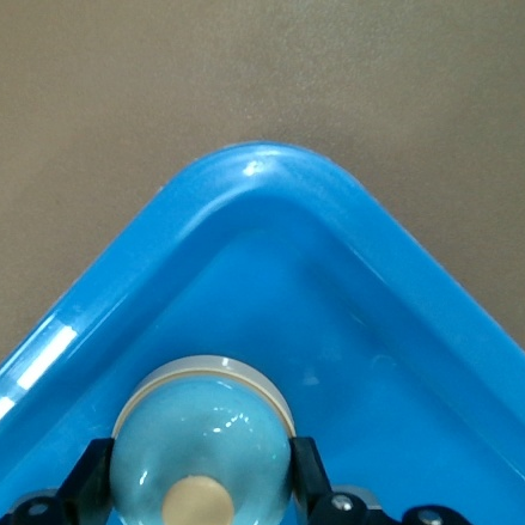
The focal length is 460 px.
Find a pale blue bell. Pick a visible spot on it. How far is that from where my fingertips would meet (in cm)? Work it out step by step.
Where the fingertips would meet: pixel (201, 457), depth ≈ 16.4 cm
Pale blue bell: pixel (200, 461), depth ≈ 12.9 cm
Forward = object depth − fingertip depth = 12.9 − 16.4 = -3.5 cm
Right of the fingertips ≈ 0.2 cm
Down from the fingertips ≈ -1.2 cm
Straight-line distance = √(forward² + right² + down²) = √((-3.5)² + 0.2² + (-1.2)²) = 3.7 cm
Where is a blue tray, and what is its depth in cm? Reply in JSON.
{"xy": [242, 166], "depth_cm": 12.4}
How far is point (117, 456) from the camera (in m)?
0.138
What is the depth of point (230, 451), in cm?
13.0
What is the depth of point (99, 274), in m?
0.127
